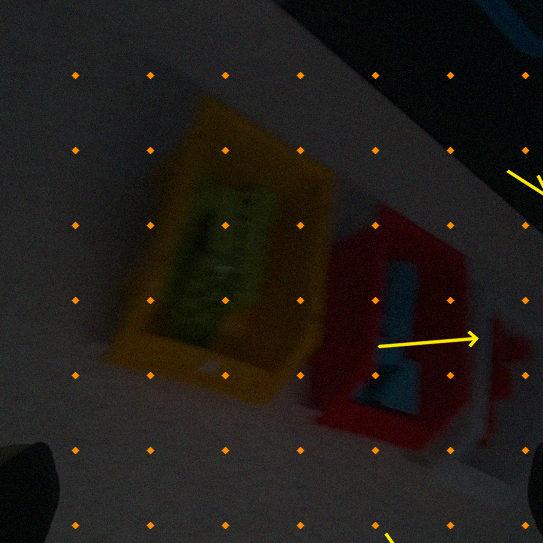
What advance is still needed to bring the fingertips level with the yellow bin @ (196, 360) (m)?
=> Something like 0.196 m.
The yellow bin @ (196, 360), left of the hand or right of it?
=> Pretty sure it's left.
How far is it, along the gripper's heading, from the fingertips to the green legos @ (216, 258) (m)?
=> The green legos @ (216, 258): 0.249 m.
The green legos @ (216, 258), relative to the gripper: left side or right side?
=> Left, as far as I can tell.
